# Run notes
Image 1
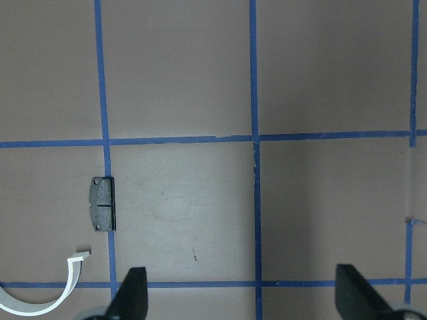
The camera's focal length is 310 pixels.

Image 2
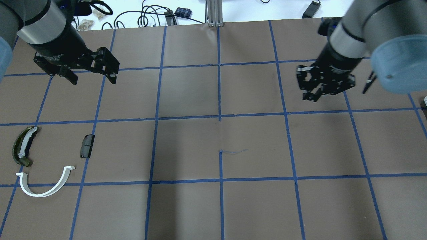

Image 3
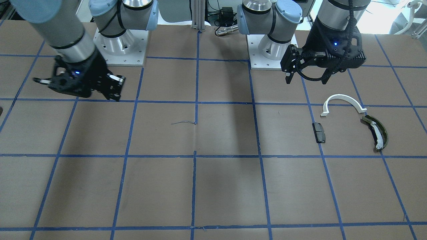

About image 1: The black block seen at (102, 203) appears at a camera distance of 49.9 cm.
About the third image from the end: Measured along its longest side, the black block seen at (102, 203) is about 9.0 cm.
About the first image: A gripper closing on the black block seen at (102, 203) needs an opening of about 4.3 cm.
